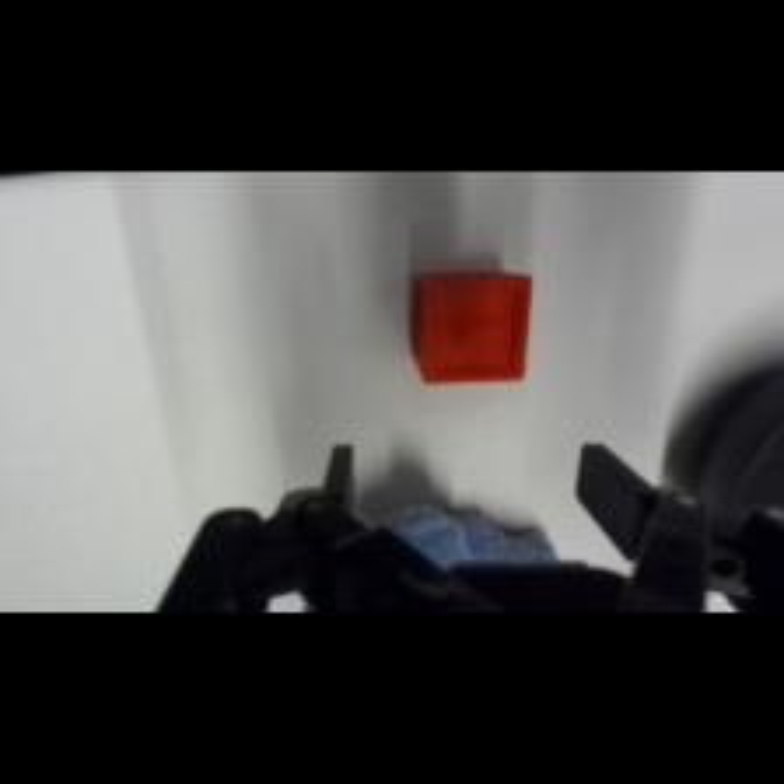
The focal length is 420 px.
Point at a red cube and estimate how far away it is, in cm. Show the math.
Position in the image: (467, 327)
Endpoints: (414, 329), (526, 329)
Size in the image = 526 - 414 = 112 px
Actual size ≈ 5.9 cm
Depth = focal length * actual size / size in the image = 420 * 5.9 / 112 = 22.1 cm
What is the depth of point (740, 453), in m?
0.243
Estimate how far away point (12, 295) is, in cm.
25.9
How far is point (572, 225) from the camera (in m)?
0.254
